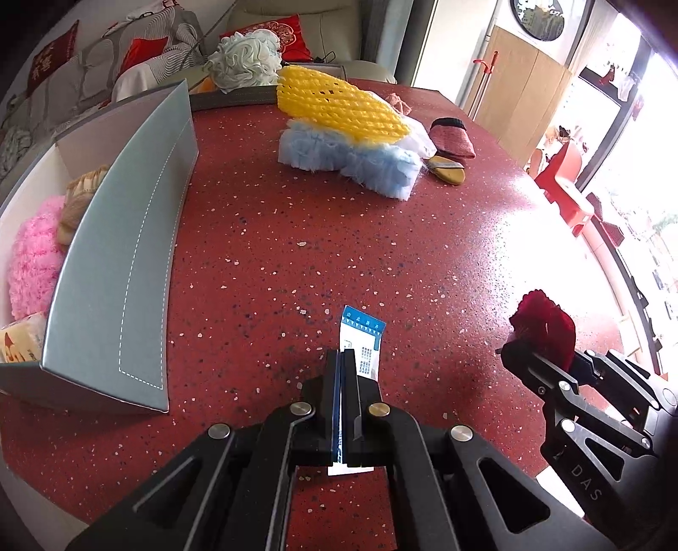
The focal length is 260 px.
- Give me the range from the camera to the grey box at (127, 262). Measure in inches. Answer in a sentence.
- In this image, the depth of the grey box at (127, 262) is roughly 3.9 in.
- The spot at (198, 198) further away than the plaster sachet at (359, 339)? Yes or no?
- yes
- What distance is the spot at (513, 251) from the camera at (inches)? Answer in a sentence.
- Looking through the camera, the spot at (513, 251) is about 8.8 in away.
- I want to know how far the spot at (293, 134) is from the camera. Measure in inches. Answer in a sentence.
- Looking through the camera, the spot at (293, 134) is about 7.9 in away.
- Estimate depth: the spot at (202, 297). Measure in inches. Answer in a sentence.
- Along the camera's viewing axis, the spot at (202, 297) is 6.3 in out.
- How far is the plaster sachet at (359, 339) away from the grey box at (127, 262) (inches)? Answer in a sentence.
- The actual distance between the plaster sachet at (359, 339) and the grey box at (127, 262) is close to 5.2 in.
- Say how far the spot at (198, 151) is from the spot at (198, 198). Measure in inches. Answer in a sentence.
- As the crow flies, the spot at (198, 151) to the spot at (198, 198) is 3.6 in.
